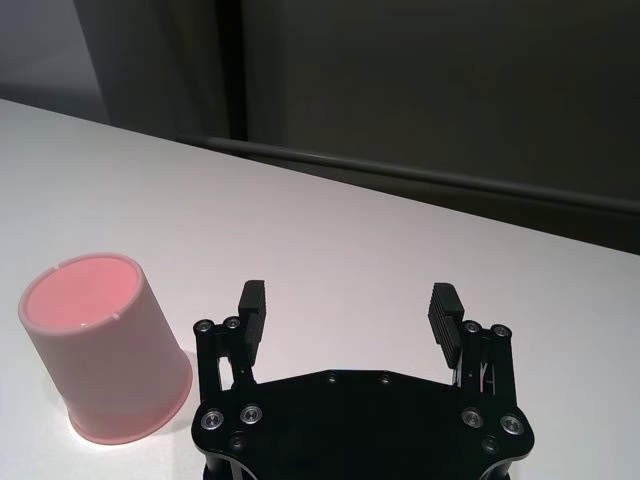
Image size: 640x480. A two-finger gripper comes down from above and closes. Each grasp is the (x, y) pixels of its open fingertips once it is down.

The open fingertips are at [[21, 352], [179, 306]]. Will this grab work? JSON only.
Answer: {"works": true}

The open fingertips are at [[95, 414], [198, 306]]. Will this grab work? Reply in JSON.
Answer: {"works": false, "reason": "slips"}

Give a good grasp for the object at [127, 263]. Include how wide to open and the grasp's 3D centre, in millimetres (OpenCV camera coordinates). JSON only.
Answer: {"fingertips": [[18, 376], [176, 300]], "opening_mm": 77, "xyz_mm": [-110, 46, 199]}

